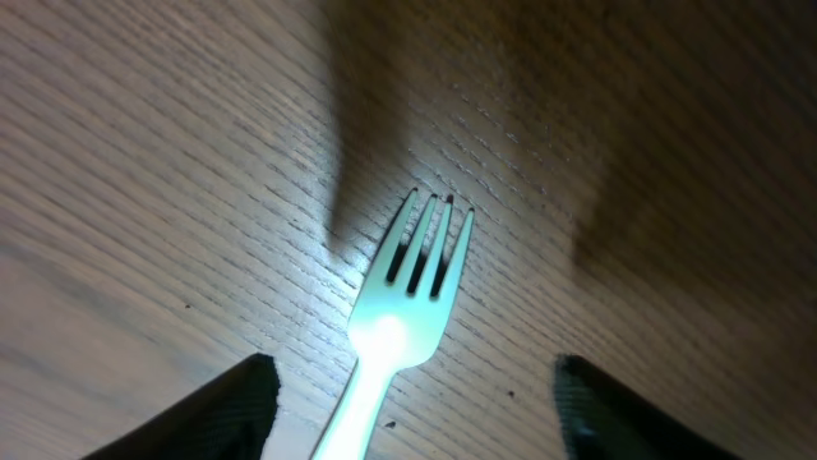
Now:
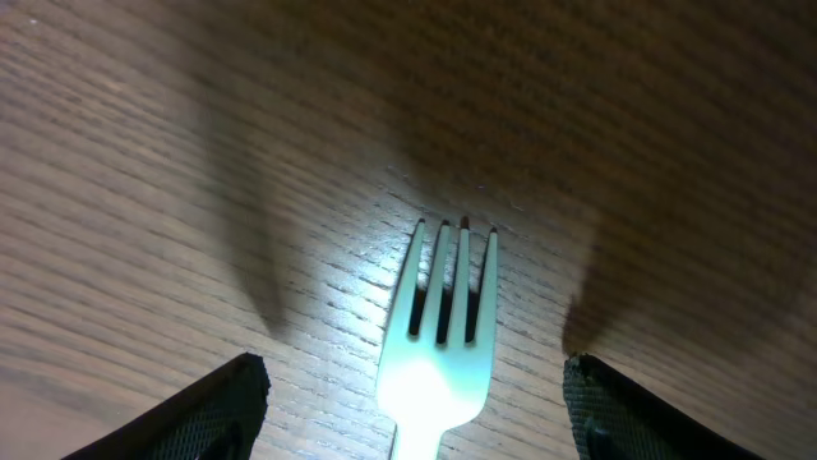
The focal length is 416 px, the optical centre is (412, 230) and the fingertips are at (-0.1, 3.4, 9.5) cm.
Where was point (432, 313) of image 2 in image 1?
[408, 267]
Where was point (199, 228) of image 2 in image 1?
[229, 159]
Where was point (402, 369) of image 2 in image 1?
[372, 313]
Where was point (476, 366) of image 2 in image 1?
[434, 320]
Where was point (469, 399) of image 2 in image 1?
[421, 348]
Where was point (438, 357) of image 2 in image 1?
[404, 306]
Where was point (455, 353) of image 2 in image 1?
[420, 303]
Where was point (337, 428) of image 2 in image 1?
[305, 356]
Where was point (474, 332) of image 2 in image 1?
[439, 290]
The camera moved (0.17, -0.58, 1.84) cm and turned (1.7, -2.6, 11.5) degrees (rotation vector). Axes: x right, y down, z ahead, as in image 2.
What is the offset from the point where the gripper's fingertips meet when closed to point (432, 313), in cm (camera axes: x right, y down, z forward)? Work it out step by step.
Same point in image 1: (408, 267)
Lens distortion: small
Without the rotation = (408, 267) rotated by (-1.7, 2.6, -11.5) degrees = (436, 278)
Disparity in y = 278 - 313 = -35 px
Pixels from centre = 278 - 230 = 48 px
Depth = (focal length × move down - pixels from centre × move ahead) / disparity = (416 × (-0.58) - 48 × 1.84) / (-35) = (-241.28 - 88.32) / (-35) = -329.6 / (-35) = 9.4 cm
Right of the camera = (x - centre x) × depth / focal length = (432 - 412) × 9.4 / 416 = 0.5 cm
Down from the camera = (y - centre y) × depth / focal length = (313 - 230) × 9.4 / 416 = 1.9 cm
Offset = (right, down, depth) - fingertips = (0.5, 1.9, 9.4) - (-0.1, 3.4, 9.5) = (0.6, -1.5, -0.1) cm
Between the fingers? maybe
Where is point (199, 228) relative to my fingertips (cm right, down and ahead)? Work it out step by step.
Same point in image 1: (229, 159)
Lens distortion: small
Without the rotation = (229, 159) rotated by (-1.7, 2.6, -11.5) degrees = (243, 208)
Disparity in x = 243 - 199 = 44 px
Pixels from centre = 243 - 412 = -169 px
Depth = (focal length × move right - pixels from centre × move ahead) / disparity = (416 × 0.17 - (-169) × 1.84) / 44 = (70.72 - (-310.96)) / 44 = 381.68 / 44 = 8.7 cm
Right of the camera = (x - centre x) × depth / focal length = (199 - 412) × 8.7 / 416 = -4.5 cm
Down from the camera = (y - centre y) × depth / focal length = (228 - 230) × 8.7 / 416 = 0.0 cm
Offset = (right, down, depth) - fingertips = (-4.5, 0.0, 8.7) - (-0.1, 3.4, 9.5) = (-4.4, -3.4, -0.8) cm
Between the fingers? no
